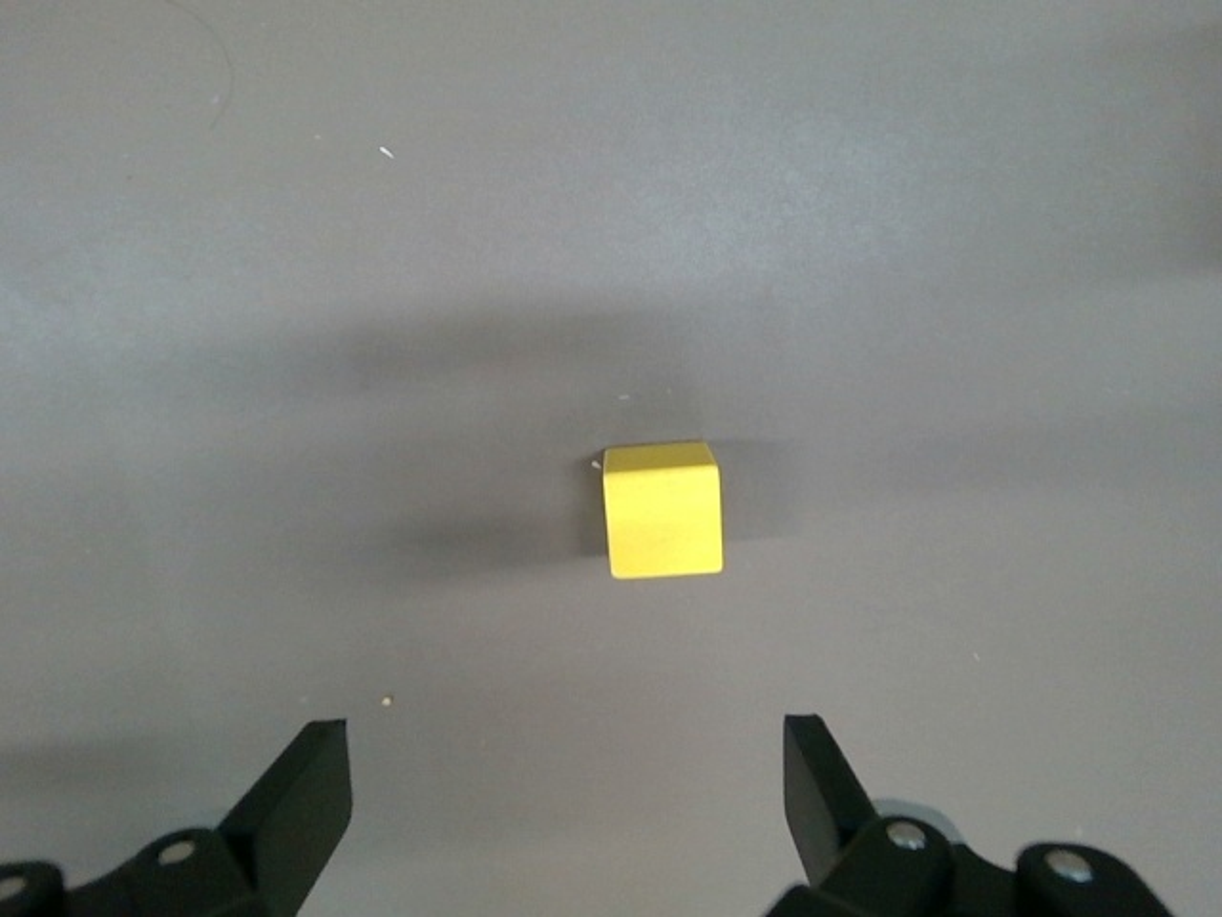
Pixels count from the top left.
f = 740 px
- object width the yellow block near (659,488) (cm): 5.0
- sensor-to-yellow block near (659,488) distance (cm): 32.6
